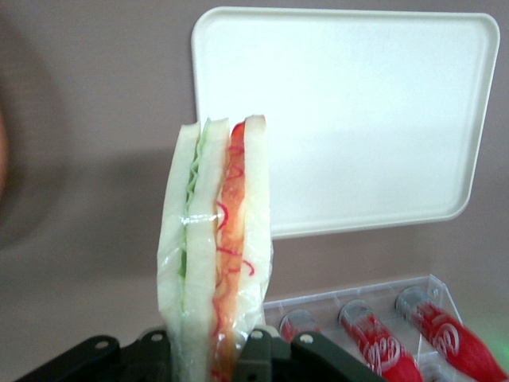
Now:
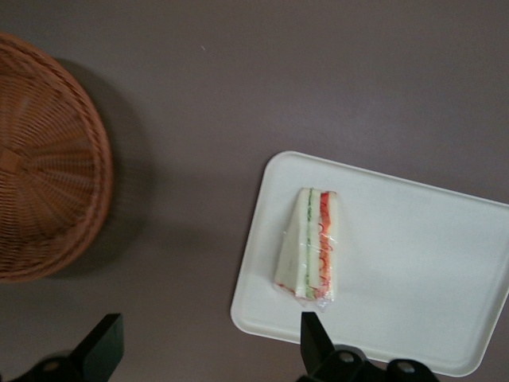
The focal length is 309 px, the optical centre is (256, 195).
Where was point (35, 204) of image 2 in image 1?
out of view
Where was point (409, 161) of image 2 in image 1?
out of view
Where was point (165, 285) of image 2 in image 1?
[123, 220]
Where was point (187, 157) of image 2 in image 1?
[89, 51]
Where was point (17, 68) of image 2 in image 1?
out of view
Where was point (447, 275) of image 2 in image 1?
[423, 116]
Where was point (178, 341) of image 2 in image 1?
hidden
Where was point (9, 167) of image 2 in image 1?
out of view
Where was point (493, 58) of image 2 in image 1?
out of view
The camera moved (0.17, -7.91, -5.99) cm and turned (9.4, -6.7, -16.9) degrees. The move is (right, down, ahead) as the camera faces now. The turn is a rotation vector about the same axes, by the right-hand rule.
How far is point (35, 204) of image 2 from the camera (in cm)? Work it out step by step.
Same point in image 1: out of view, so can't triangulate
Depth ≈ 40.4 cm
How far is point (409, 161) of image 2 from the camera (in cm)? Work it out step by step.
Same point in image 1: out of view, so can't triangulate
Depth ≈ 40.9 cm
